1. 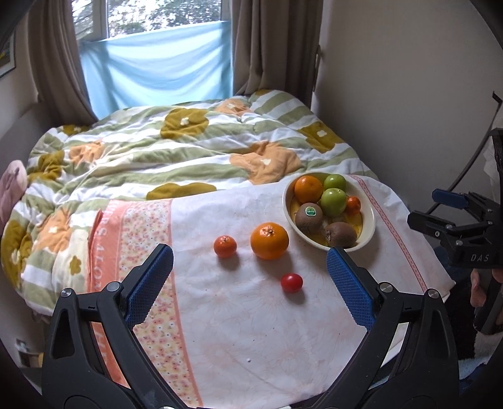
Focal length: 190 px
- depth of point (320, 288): 270 mm
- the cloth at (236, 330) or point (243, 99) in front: the cloth at (236, 330)
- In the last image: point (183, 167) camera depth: 705 mm
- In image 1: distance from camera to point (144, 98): 1173 mm
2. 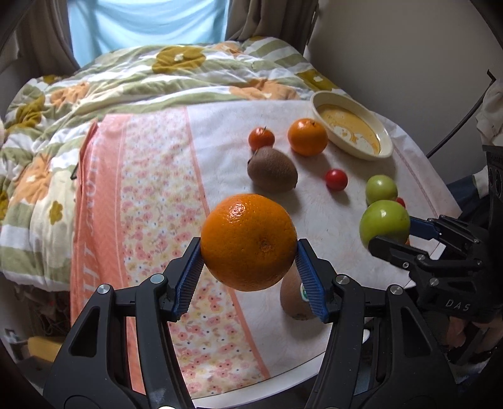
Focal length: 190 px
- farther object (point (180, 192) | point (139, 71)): point (139, 71)
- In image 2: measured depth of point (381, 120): 417 mm
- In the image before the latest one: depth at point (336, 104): 1107 mm
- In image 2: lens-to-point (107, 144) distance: 233 mm
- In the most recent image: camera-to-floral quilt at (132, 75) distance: 622 mm
